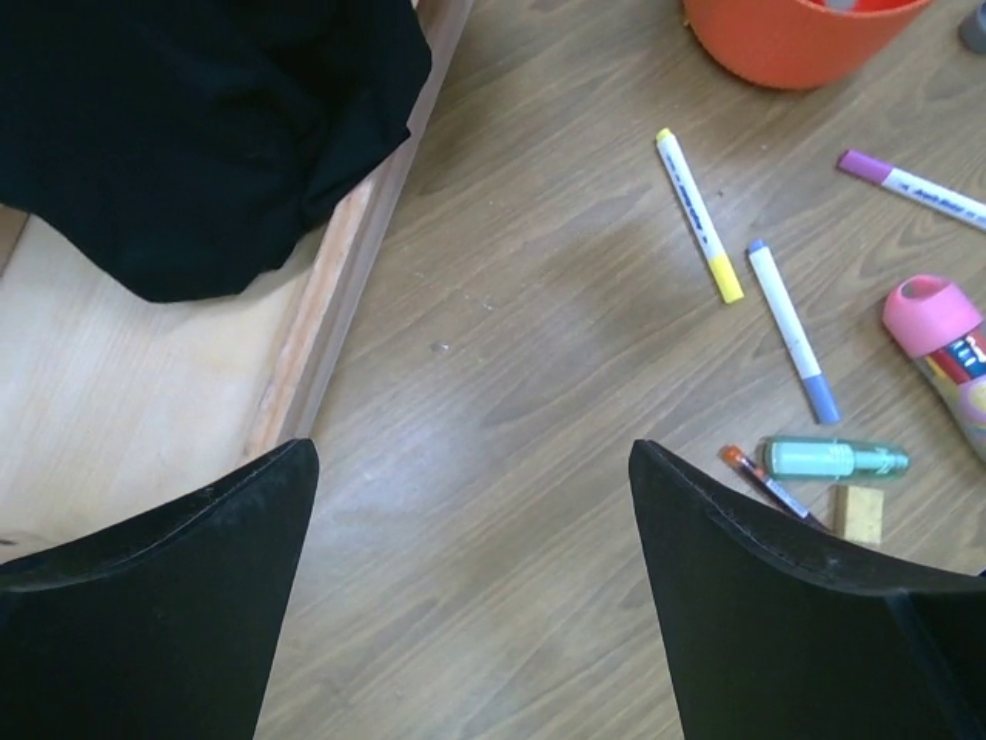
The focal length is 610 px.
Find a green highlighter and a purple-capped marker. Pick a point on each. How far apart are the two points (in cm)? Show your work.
Green highlighter: pixel (792, 458), depth ≈ 35.7 cm
Purple-capped marker: pixel (898, 181), depth ≈ 39.0 cm
Difference in the image plane ≈ 19.7 cm
Depth difference = 39.0 − 35.7 = 3.3 cm
Distance = √(difference in the image plane² + depth difference²) = √(19.7² + 3.3²) = 20.0 cm
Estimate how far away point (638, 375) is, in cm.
37.8
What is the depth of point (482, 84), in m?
0.408
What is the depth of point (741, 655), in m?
0.085
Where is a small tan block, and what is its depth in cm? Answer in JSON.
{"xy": [857, 504], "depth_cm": 35.6}
